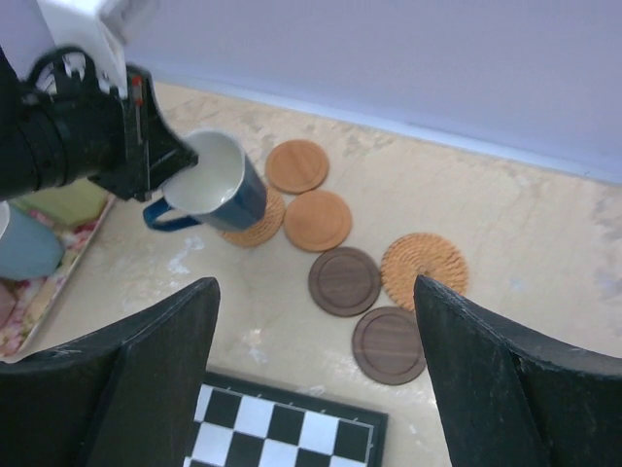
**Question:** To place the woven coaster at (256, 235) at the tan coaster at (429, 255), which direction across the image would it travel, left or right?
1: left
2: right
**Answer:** 2

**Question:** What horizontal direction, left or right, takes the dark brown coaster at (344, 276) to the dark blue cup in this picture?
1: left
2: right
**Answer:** 1

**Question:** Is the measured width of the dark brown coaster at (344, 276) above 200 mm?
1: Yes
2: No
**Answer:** 2

